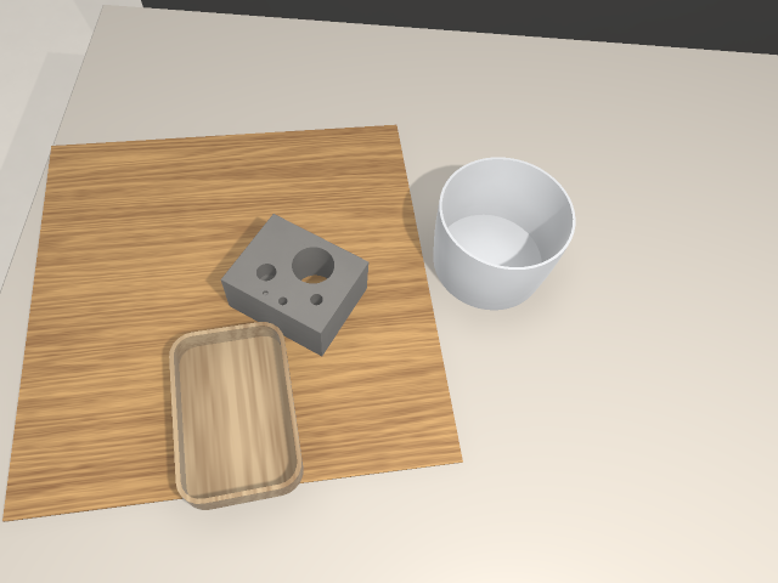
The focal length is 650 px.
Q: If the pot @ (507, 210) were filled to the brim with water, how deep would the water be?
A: Approx. 7.8 cm.
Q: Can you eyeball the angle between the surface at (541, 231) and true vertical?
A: Approx. 5°.
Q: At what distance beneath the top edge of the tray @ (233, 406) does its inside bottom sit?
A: Approx. 2.1 cm.
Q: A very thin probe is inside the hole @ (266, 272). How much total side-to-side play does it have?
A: Approx. 1.7 cm.
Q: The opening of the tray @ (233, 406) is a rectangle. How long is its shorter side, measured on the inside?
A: Approx. 8.6 cm.
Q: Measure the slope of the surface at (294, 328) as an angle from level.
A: Approx. 90°.
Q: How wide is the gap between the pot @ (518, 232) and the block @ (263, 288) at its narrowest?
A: Approx. 6.4 cm.
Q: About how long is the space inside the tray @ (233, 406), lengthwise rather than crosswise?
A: Approx. 13.3 cm.
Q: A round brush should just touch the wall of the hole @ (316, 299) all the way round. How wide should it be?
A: Approx. 1.1 cm.
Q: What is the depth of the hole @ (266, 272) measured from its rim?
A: Approx. 1.9 cm.
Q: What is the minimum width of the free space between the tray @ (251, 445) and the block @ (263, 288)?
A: Approx. 0.4 cm.
